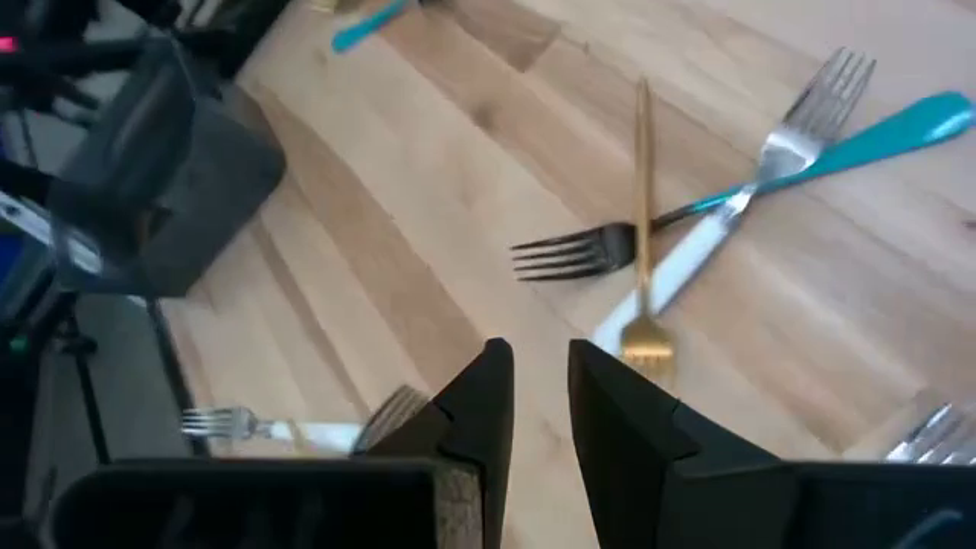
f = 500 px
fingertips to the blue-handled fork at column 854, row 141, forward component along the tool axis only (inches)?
5.1 inches

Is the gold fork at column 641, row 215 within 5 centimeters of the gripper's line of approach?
nope

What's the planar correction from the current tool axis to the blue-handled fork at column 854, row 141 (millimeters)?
right by 147 millimeters / up by 36 millimeters

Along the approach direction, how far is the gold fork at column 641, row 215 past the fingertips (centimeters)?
15.7 centimeters

